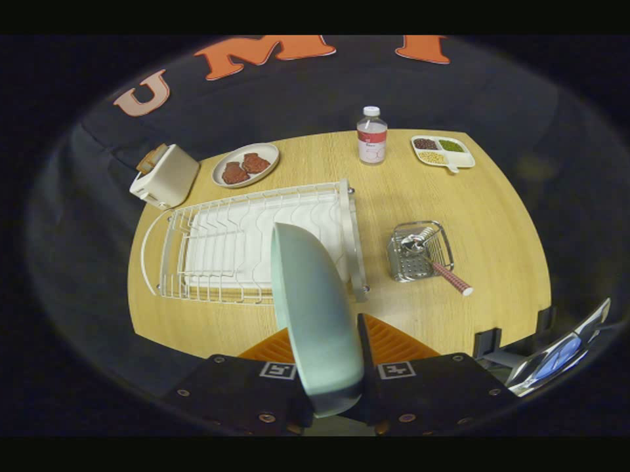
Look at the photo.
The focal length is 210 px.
1. In terms of distance to the camera, which is greater: the point at 193,136 or the point at 230,245?
The point at 193,136
2. Measure the straight-line distance from the point at 510,269 to the point at 247,323.
0.563 metres
3. Compute the depth of the point at 510,269 in camera coordinates.
0.306 metres
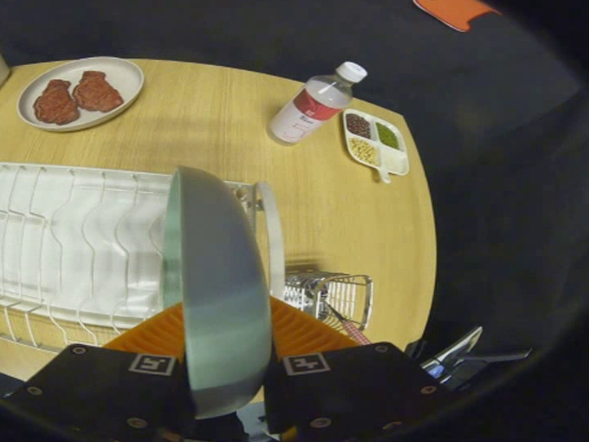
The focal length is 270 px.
4. In terms of distance to the camera, which is greater: the point at 402,75 or the point at 49,157?
The point at 402,75
5. Measure the straight-line distance from the point at 150,298 to the point at 119,172.
0.183 metres
6. Compute the depth of the point at 150,298 in camera coordinates.
0.272 metres
